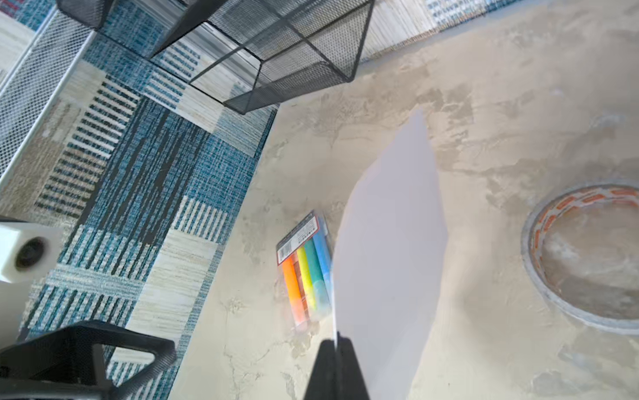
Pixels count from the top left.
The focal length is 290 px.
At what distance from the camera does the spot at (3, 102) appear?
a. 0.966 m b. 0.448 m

b.

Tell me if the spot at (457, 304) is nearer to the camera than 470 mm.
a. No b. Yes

b.

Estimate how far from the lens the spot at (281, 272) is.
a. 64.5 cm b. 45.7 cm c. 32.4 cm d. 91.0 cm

b.

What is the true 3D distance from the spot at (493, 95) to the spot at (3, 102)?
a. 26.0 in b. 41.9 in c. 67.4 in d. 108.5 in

a.

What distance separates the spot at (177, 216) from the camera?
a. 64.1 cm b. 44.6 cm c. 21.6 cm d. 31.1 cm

a.

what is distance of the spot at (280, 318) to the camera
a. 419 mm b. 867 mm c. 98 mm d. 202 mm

a.

